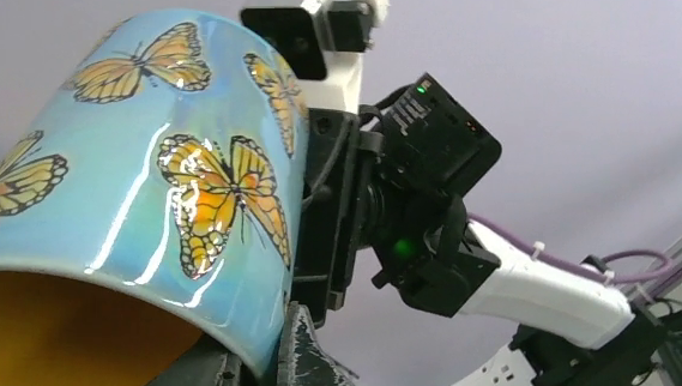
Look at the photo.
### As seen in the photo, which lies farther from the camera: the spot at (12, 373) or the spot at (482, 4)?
The spot at (482, 4).

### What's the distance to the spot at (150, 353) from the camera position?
Approximately 0.144 meters.

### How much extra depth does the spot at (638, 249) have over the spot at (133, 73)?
Approximately 0.634 meters.

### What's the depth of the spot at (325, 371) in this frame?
Approximately 0.091 meters.

